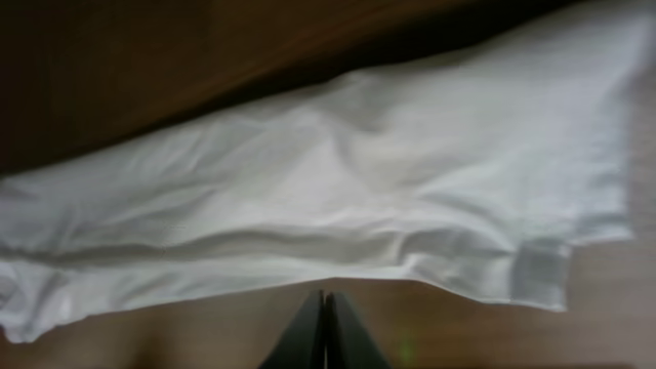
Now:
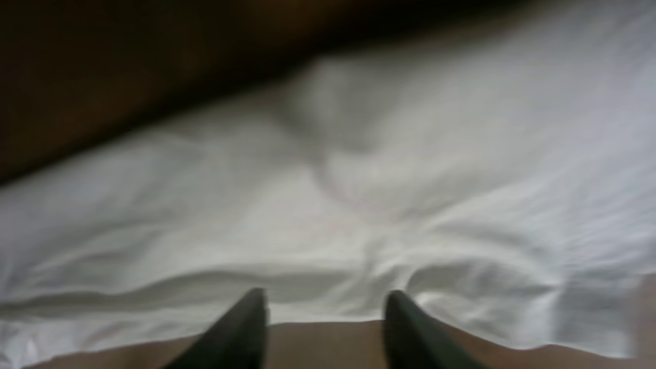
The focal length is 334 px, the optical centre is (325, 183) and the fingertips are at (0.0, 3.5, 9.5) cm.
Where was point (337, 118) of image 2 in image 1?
[358, 108]
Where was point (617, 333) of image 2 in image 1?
[555, 288]
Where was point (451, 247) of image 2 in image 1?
[434, 215]
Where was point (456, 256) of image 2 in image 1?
[437, 223]
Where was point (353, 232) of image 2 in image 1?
[361, 199]
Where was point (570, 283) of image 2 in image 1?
[521, 249]
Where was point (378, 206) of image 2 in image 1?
[381, 179]
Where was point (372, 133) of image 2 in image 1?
[379, 121]
